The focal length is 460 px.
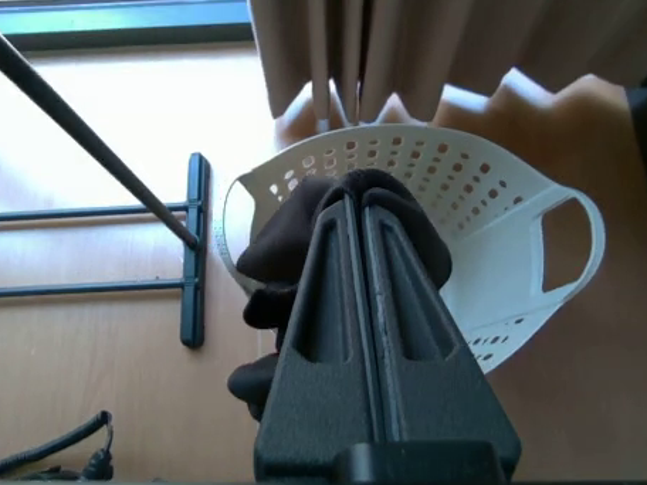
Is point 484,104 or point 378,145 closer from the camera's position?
point 378,145

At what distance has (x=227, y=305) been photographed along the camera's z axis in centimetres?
94.1

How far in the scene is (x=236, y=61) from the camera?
3.672ft

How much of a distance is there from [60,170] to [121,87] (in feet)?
0.81

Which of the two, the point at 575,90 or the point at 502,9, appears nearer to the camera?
the point at 502,9

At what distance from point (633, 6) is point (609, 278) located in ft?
1.72

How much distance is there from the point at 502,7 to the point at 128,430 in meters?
1.01

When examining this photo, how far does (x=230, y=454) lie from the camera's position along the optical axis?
857mm

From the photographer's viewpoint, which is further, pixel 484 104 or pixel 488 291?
pixel 484 104

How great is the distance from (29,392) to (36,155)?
529 mm

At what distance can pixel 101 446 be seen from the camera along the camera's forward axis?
33.72 inches

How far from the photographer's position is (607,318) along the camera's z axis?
93.9 cm

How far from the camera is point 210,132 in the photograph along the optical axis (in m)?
1.06

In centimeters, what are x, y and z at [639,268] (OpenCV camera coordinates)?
(67.1, 5.5, 97.2)

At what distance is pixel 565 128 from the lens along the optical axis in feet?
3.55

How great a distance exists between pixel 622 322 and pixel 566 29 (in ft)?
1.94

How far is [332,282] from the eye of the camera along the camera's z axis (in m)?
0.08

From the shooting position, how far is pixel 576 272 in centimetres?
95.8

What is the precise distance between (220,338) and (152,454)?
244 millimetres

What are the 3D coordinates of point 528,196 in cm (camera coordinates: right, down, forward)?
(30.3, -6.9, 68.0)

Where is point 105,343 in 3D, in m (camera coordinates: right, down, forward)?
(-0.438, 0.204, 0.924)
